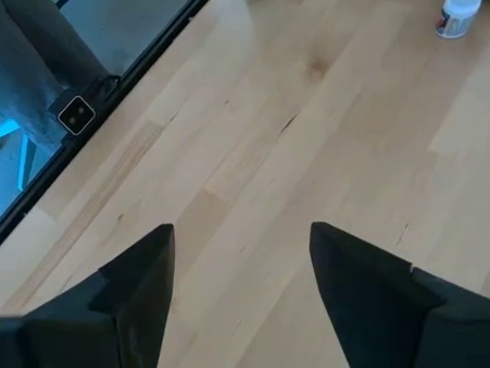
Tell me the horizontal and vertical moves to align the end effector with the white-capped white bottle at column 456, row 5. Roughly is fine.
Shift 0.26 m to the right and 0.10 m up.
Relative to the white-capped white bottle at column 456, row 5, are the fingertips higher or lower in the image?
The fingertips are lower in the image.
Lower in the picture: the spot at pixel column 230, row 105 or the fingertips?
The fingertips are lower in the picture.
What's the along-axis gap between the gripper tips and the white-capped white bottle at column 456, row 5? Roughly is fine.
Something like 0.34 m.
